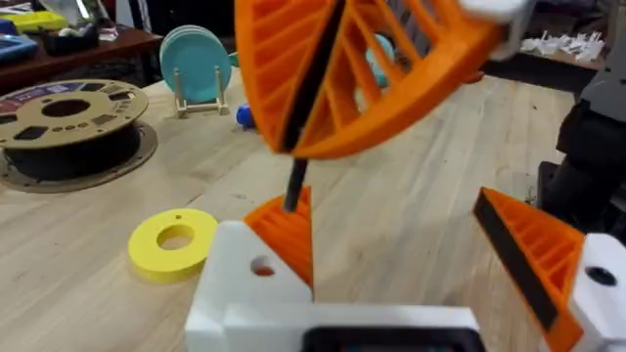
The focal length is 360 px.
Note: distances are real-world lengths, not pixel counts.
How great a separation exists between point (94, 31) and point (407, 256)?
1.263 metres

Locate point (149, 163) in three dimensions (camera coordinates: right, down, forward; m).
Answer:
(-0.222, -0.022, 0.491)

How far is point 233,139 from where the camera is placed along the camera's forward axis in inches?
21.86

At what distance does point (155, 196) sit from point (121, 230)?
0.203ft

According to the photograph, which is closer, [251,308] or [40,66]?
[251,308]

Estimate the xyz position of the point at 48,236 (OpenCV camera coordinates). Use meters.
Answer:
(-0.275, 0.059, 0.373)

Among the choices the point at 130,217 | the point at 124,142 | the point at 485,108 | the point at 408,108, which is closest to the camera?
the point at 408,108

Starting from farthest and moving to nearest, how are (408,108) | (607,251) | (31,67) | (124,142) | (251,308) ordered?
(31,67) > (124,142) > (607,251) > (408,108) > (251,308)

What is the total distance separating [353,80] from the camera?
0.404 ft

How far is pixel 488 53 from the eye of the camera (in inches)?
4.16

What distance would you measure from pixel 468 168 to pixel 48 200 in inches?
21.74

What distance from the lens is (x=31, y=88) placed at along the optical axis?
50.5 centimetres

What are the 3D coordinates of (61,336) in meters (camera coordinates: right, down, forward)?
(-0.202, 0.127, 0.288)

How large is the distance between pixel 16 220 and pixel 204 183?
20.3 centimetres

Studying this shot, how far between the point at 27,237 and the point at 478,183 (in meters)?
0.546

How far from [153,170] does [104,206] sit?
0.272ft

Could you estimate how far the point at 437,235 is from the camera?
40.8 cm

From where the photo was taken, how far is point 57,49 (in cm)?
108.5

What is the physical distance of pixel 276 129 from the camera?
5.19 inches

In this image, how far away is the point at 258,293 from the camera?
0.315ft

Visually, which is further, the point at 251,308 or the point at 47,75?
the point at 47,75

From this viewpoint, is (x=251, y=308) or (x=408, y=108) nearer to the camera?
(x=251, y=308)

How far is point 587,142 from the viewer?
0.345 meters
